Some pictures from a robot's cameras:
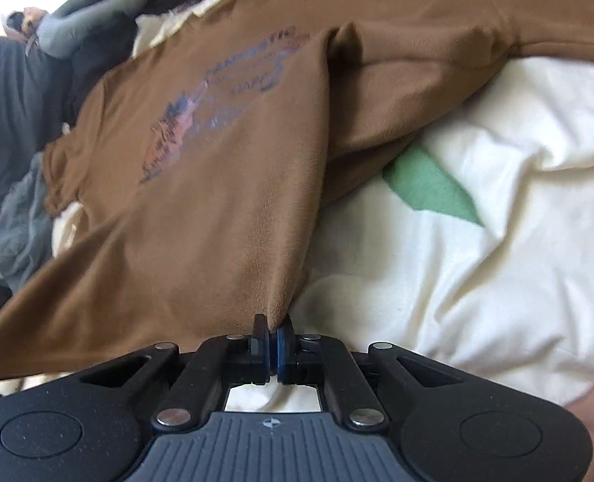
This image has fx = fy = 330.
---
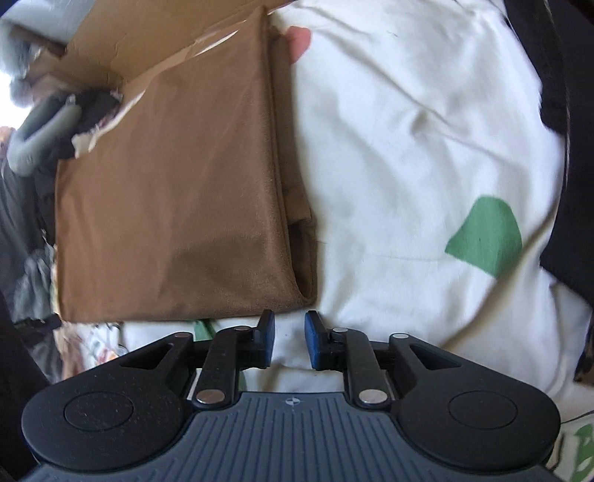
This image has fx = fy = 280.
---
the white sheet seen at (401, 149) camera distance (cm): 16.6
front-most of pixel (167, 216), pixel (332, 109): pixel (332, 109)
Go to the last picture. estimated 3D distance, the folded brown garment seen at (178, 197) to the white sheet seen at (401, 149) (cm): 21.5
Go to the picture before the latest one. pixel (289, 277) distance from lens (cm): 12.9
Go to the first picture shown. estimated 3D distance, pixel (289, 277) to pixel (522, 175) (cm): 12.9
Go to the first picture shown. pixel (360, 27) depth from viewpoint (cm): 18.9
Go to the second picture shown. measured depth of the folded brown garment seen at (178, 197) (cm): 26.4
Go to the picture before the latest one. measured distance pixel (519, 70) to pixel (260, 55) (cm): 23.0
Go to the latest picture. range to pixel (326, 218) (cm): 19.0
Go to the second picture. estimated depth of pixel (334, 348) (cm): 9.4
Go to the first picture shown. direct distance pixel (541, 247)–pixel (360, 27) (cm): 17.8
